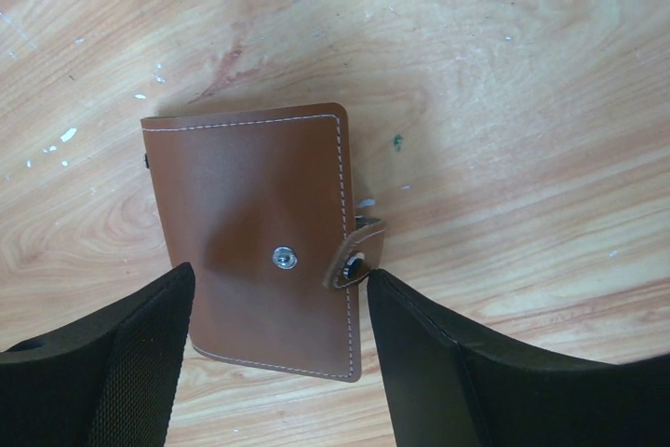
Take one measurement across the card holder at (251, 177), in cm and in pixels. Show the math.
True size ~ 8.2 cm
Edges: (170, 256), (381, 239)
Size in the image = sqrt((381 - 170)**2 + (256 - 239)**2) = 212 px
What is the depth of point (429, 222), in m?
0.154
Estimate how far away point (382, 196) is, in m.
0.153
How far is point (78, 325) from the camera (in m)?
0.091
